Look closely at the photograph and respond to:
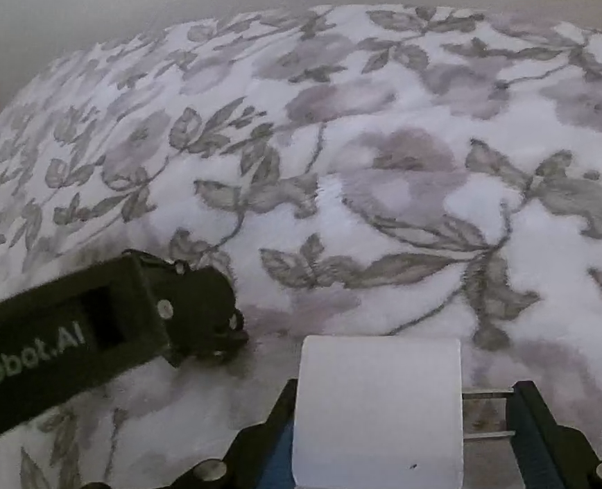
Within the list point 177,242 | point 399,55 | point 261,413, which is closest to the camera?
point 261,413

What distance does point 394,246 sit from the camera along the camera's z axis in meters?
0.17

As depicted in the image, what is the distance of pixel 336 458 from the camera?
90 mm

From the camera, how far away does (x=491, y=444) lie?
11.8 centimetres

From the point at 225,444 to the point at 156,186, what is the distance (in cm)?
16.6

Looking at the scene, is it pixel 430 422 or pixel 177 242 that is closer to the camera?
pixel 430 422

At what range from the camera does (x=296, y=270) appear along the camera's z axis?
18.2cm

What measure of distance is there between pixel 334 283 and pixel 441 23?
0.23 m

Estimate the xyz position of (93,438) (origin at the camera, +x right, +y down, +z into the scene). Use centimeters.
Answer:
(-10.3, 8.5, 17.0)

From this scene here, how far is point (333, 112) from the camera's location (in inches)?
9.51

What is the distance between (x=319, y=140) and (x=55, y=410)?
203 mm

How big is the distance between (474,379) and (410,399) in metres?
0.05

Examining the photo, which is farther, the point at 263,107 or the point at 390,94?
the point at 263,107

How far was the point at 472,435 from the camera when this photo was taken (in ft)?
0.33

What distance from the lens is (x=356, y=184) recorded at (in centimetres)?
19.0

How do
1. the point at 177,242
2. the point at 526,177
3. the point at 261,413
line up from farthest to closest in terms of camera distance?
the point at 177,242 → the point at 526,177 → the point at 261,413

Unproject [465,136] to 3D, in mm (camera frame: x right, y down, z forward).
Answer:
(80, -56, 200)

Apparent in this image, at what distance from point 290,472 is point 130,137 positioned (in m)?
0.29

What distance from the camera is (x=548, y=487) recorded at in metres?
0.06

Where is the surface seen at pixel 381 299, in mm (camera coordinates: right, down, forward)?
(31, 21, 162)

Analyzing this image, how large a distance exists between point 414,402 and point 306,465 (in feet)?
0.10

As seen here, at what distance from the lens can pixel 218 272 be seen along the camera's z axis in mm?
140

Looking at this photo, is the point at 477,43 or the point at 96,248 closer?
the point at 96,248
